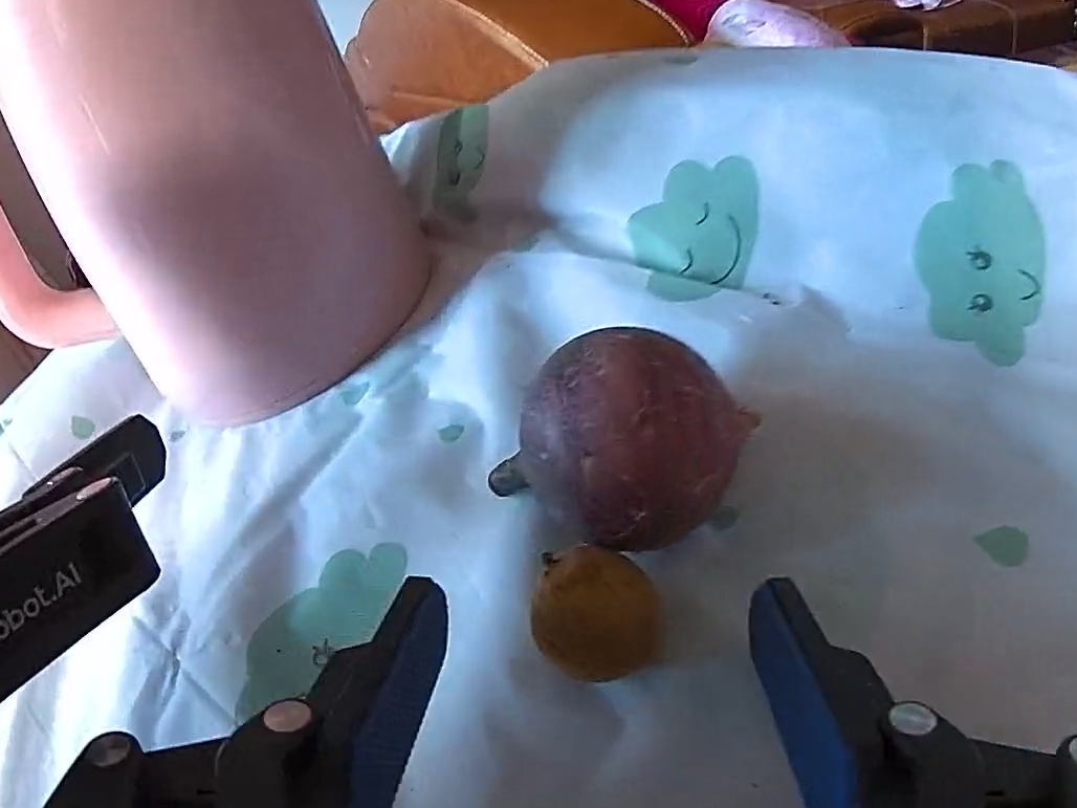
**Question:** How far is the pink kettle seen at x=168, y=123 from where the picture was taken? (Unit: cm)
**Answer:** 15.0

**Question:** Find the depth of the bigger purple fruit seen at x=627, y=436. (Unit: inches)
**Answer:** 4.7

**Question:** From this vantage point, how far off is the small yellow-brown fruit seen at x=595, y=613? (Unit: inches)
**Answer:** 4.6

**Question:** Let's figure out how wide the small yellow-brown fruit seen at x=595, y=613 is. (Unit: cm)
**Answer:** 2.6

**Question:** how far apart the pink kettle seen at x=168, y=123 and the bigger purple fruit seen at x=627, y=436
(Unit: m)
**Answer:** 0.169

